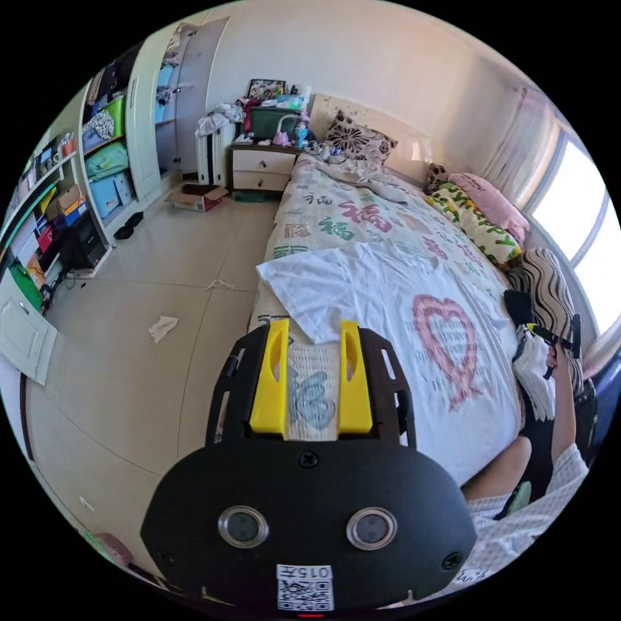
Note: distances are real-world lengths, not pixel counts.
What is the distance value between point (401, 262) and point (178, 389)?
2.826 feet

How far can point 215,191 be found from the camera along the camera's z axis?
1054 mm

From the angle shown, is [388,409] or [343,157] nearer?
[388,409]

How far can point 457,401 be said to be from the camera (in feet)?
0.861

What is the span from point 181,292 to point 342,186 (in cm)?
93.0

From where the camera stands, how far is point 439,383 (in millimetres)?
278

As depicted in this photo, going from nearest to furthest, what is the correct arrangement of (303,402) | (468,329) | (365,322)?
(303,402)
(365,322)
(468,329)

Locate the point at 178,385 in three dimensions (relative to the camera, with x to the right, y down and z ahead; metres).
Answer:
(-0.515, 0.265, 0.551)

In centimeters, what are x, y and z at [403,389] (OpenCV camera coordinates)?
(4.2, 3.4, 7.4)

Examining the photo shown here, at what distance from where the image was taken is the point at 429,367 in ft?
0.958

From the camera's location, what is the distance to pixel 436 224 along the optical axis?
2.623 ft

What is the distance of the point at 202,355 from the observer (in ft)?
2.078

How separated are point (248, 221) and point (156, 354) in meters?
0.995

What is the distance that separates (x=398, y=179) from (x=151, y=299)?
2.002 meters

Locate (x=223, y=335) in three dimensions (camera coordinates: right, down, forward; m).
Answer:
(-0.370, 0.079, 0.695)

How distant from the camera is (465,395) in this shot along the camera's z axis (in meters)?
0.272

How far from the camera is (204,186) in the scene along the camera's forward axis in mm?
1037

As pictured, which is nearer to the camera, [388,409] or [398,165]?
[388,409]

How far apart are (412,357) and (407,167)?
1.996 metres

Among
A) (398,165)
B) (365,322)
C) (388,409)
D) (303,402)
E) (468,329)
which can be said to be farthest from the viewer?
(398,165)

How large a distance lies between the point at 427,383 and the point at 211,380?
0.682m

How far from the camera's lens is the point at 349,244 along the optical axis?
1.383 ft

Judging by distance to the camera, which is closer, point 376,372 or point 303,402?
point 376,372
